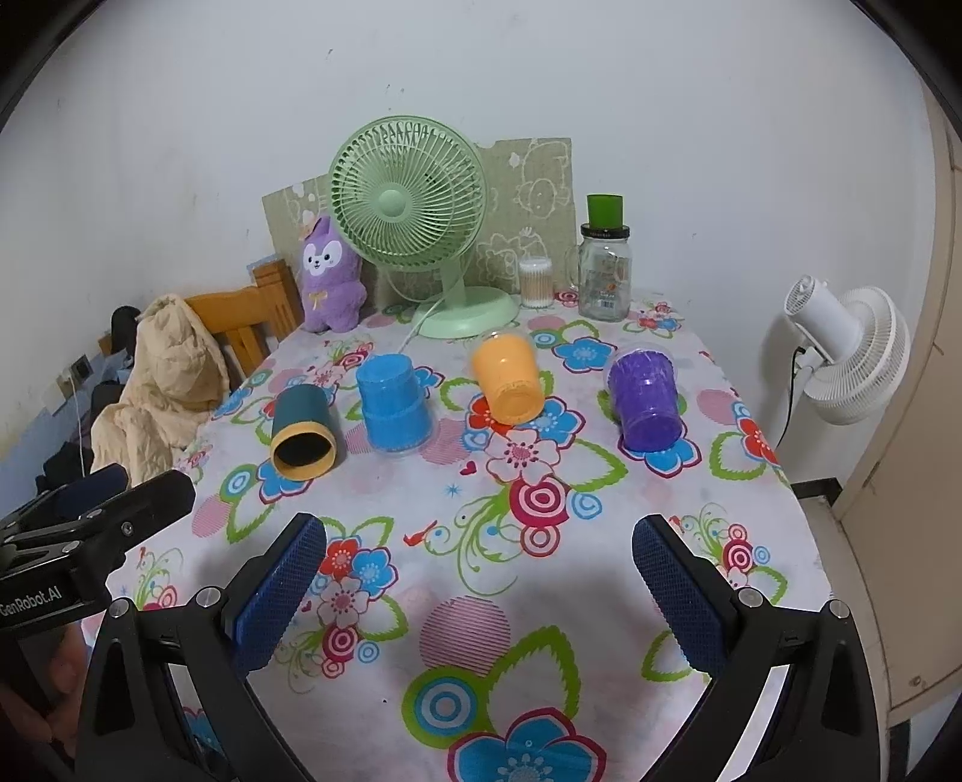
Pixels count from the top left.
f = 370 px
Report the point-to-point distance between the orange cup at (502, 362) and the purple plush bunny at (332, 292). Roughly is fine. Reply in plain English. The straight-line distance between the orange cup at (502, 362) and the purple plush bunny at (332, 292) is 16 inches.
What's the actual width across the orange cup at (502, 362)? Roughly is fine. Reply in plain English. The orange cup at (502, 362) has a width of 2 inches.
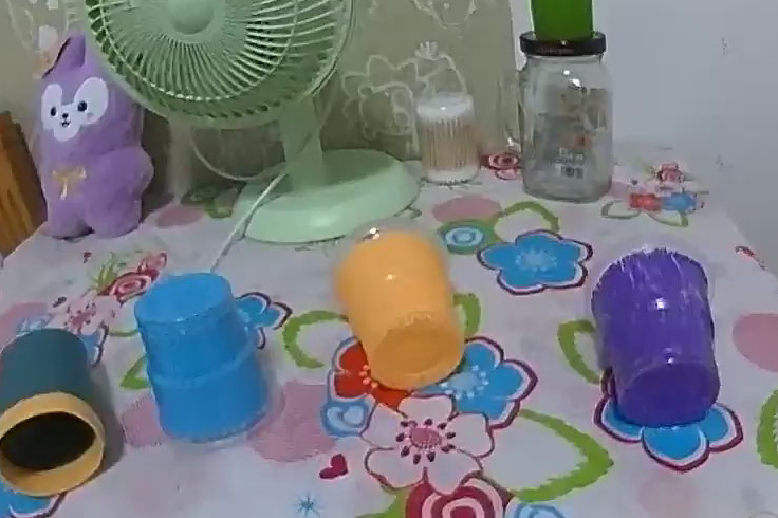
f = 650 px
Report the point-to-point distance between the purple plush bunny at (92, 161) and the blue cup at (198, 347). Roughly is fine. Reply in plain English. The straight-line distance between the purple plush bunny at (92, 161) and the blue cup at (198, 347) is 15 inches.
What's the actual width across the blue cup at (198, 347)? Roughly is fine. Reply in plain English. The blue cup at (198, 347) has a width of 2 inches.
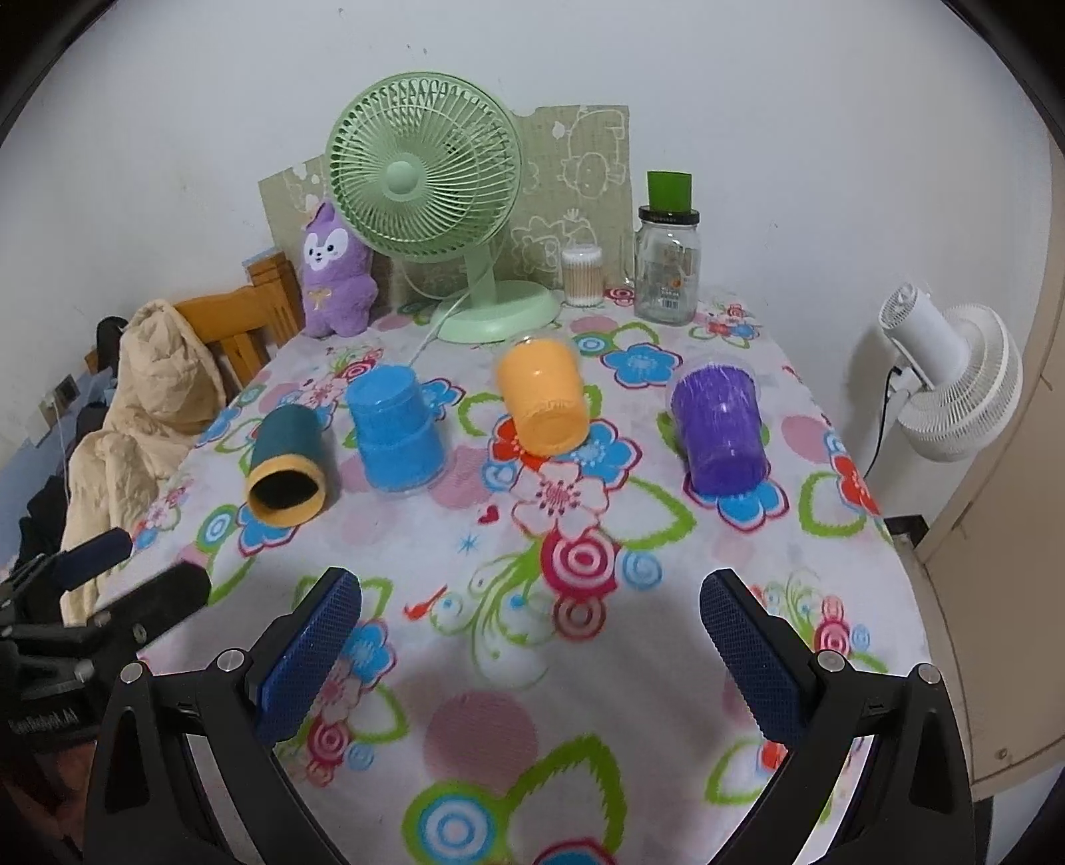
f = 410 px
Report the point-to-point distance between the purple cup at (715, 400) and the orange cup at (538, 373). Roughly is fine. Reply in plain English. The straight-line distance between the purple cup at (715, 400) and the orange cup at (538, 373) is 5 inches.
